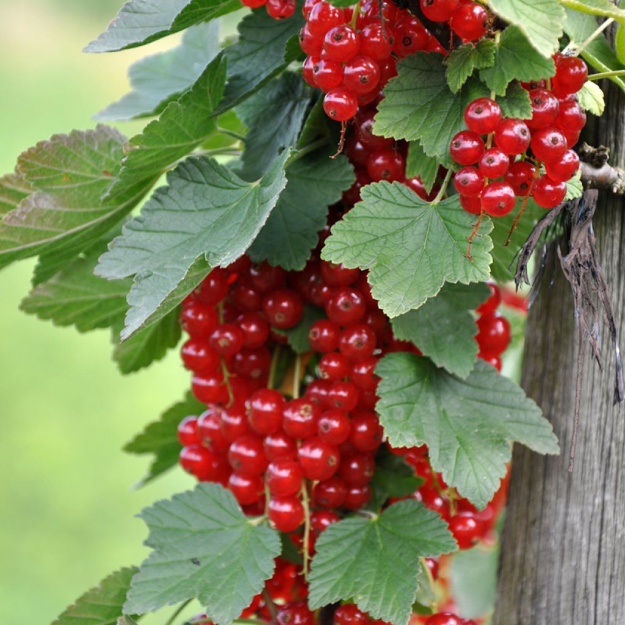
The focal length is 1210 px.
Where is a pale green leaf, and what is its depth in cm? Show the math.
Pixel: (459, 420)
Edges: (375, 372), (556, 453)
Span in pixels = √((556 - 375)² + (453 - 372)²) = 198 px
Actual span ≈ 4.6 cm
Distance from the camera = focal length × actual span / span in pixels = 1210 × 4.6 / 198 = 28.1 cm
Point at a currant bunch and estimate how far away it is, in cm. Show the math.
Pixel: (522, 146)
Edges: (463, 207), (587, 69)
Span in pixels = √((587 - 463)² + (207 - 69)²) = 186 px
Actual span ≈ 3.9 cm
Distance from the camera = focal length × actual span / span in pixels = 1210 × 3.9 / 186 = 25.4 cm
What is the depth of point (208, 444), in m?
0.31
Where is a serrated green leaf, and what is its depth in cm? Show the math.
Pixel: (189, 232)
Edges: (122, 332), (287, 150)
Span in pixels = √((287 - 122)² + (332 - 150)²) = 246 px
Actual span ≈ 5.6 cm
Distance from the camera = focal length × actual span / span in pixels = 1210 × 5.6 / 246 = 27.5 cm
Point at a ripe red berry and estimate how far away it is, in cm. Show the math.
Pixel: (318, 459)
Edges: (304, 441), (331, 476)
Span in pixels = √((331 - 304)² + (476 - 441)²) = 44 px
Actual span ≈ 1.1 cm
Distance from the camera = focal length × actual span / span in pixels = 1210 × 1.1 / 44 = 30.2 cm
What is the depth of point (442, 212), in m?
0.26
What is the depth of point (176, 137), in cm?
28.2
